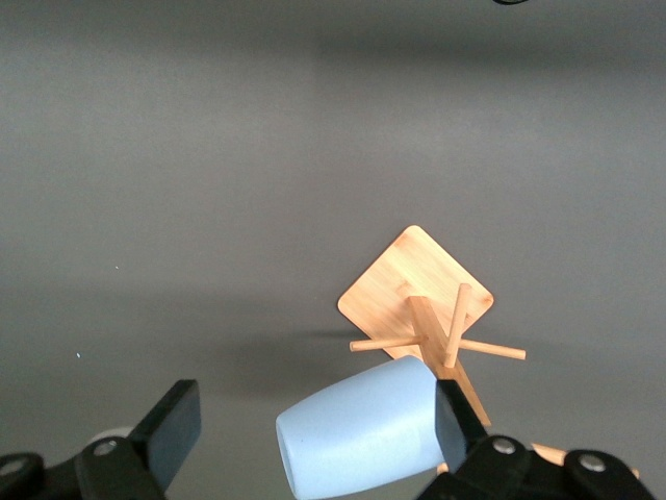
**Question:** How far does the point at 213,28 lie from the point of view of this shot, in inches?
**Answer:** 20.6 inches or so.

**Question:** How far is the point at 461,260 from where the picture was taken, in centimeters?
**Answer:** 55.3 centimeters or so.

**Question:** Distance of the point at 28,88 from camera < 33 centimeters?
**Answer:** No

